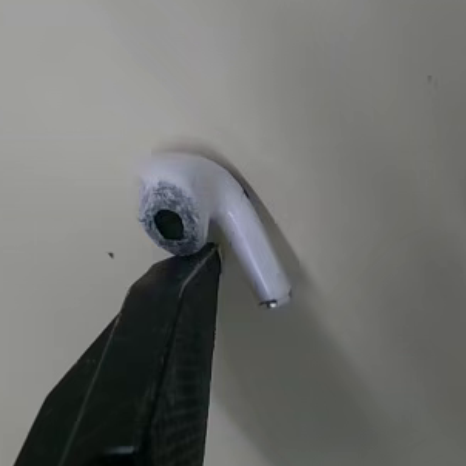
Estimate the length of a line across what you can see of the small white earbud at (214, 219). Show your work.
Real size ≈ 2.6 cm
Opposite edges: (140, 178), (275, 253)
Size in the image = √((275 − 140)² + (253 − 178)²) = 154 px
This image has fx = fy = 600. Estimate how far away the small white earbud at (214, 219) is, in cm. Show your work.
Distance from the camera = focal length × real size ÷ size in the image = 600 × 2.6 ÷ 154 = 10.1 cm
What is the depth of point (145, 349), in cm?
6.9
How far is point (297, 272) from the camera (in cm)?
10.6
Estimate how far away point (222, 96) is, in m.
0.10
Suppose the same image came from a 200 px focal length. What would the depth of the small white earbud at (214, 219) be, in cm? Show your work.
Distance from the camera = focal length × real size ÷ size in the image = 200 × 2.6 ÷ 154 = 3.4 cm
